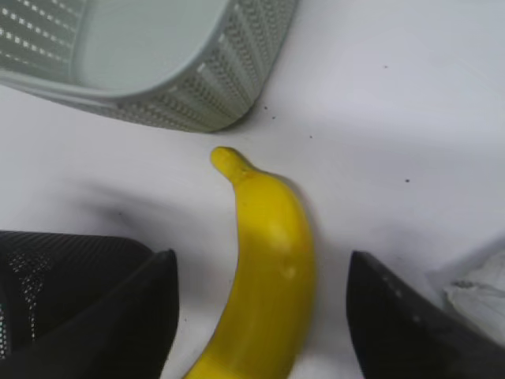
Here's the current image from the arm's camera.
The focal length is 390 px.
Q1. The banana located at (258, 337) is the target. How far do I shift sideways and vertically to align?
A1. left by 0.1 cm, down by 4.4 cm

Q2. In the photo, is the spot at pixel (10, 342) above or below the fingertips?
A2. below

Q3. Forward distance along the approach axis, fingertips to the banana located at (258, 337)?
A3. ~2.7 cm

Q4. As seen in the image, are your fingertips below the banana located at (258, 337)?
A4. no

